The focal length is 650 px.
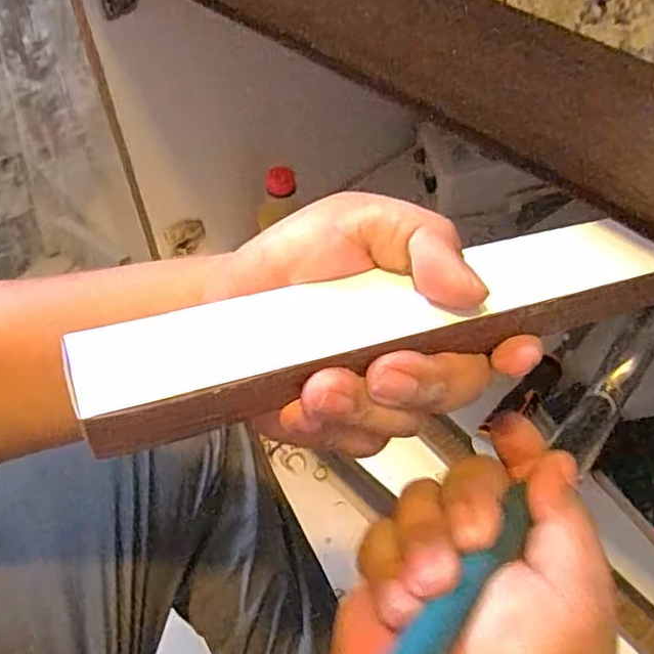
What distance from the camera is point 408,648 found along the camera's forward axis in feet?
0.602

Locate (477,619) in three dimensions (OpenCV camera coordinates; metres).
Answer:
(0.046, 0.090, 0.195)

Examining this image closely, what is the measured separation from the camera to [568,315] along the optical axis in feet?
0.790

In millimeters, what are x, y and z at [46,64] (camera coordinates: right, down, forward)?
(-252, -235, 593)

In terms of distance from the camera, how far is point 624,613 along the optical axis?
535mm

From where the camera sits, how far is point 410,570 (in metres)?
0.202

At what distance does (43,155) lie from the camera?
662 mm

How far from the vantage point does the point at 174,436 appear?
19.7cm

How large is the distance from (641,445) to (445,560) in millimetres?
462

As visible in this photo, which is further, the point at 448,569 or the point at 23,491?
the point at 23,491

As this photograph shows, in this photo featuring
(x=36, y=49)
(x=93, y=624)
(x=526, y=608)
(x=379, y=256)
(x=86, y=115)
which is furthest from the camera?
(x=86, y=115)

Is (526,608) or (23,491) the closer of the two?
(526,608)

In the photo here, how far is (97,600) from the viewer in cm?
40.5

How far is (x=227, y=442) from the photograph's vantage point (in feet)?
1.674

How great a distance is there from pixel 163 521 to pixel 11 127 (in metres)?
0.406

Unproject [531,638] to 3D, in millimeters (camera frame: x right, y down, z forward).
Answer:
(61, 92, 187)

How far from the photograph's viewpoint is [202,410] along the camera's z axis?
0.637 feet

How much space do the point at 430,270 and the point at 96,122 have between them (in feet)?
1.805

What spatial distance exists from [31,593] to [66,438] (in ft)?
0.605

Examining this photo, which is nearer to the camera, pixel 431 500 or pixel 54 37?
pixel 431 500

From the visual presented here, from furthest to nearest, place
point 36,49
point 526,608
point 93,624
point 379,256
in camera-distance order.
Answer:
point 36,49 → point 93,624 → point 379,256 → point 526,608

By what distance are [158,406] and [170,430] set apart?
1.2 centimetres

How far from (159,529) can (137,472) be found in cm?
4.7
